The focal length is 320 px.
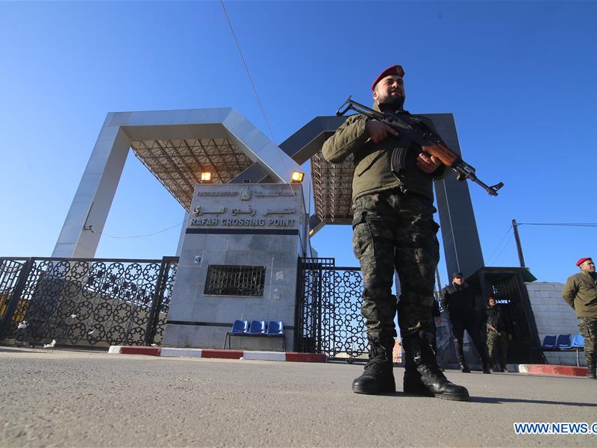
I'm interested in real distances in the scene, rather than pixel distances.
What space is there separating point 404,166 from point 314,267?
19.6 ft

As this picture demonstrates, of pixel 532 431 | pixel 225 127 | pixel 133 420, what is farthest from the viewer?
pixel 225 127

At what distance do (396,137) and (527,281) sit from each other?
8098mm

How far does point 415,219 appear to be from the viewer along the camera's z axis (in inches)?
70.8

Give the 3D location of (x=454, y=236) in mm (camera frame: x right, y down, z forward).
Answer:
(3991, 311, 8264)

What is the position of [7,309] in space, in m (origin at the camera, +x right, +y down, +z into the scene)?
(-7.13, 2.09, 7.82)

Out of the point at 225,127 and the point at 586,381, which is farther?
the point at 225,127

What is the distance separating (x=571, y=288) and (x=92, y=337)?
9.15 meters

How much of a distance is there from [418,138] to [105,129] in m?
12.0

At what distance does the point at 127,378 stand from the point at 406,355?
4.41 ft

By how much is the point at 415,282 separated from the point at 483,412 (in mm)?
708

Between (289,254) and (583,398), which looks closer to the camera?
(583,398)

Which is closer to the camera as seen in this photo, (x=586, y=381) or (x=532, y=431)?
(x=532, y=431)

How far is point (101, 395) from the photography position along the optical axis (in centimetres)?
98

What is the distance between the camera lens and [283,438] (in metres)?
0.69

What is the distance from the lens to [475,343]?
5.50 metres

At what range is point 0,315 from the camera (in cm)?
798

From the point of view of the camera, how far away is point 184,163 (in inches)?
613

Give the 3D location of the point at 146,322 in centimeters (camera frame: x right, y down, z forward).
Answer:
(-355, 229, 751)

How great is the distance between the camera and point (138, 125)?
36.1 feet

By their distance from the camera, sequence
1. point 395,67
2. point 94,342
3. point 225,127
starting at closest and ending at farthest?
point 395,67, point 94,342, point 225,127

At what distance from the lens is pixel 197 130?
11.1 m

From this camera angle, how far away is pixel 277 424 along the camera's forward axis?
80cm
